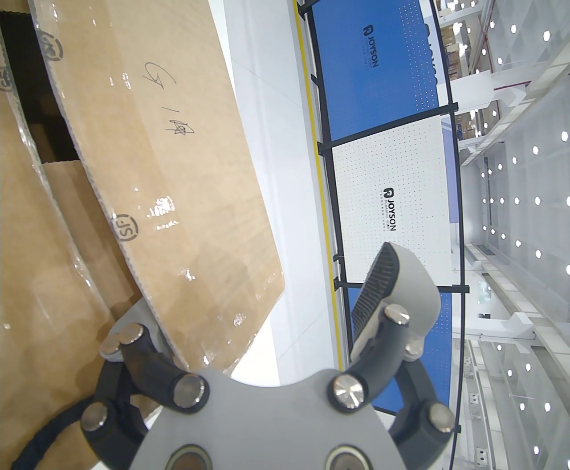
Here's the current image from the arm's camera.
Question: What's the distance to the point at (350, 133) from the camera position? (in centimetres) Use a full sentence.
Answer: Seen from the camera, the point at (350, 133) lies at a depth of 210.9 centimetres.

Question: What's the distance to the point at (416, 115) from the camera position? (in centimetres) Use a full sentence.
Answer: Seen from the camera, the point at (416, 115) lies at a depth of 174.5 centimetres.

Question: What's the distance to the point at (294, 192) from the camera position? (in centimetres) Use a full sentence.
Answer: Seen from the camera, the point at (294, 192) lies at a depth of 182.2 centimetres.

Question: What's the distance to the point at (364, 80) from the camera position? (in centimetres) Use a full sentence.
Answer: Seen from the camera, the point at (364, 80) lies at a depth of 192.0 centimetres.

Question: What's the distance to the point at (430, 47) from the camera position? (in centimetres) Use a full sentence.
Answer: Seen from the camera, the point at (430, 47) lies at a depth of 156.5 centimetres.

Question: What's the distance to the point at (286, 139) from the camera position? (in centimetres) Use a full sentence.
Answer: Seen from the camera, the point at (286, 139) lies at a depth of 176.3 centimetres.

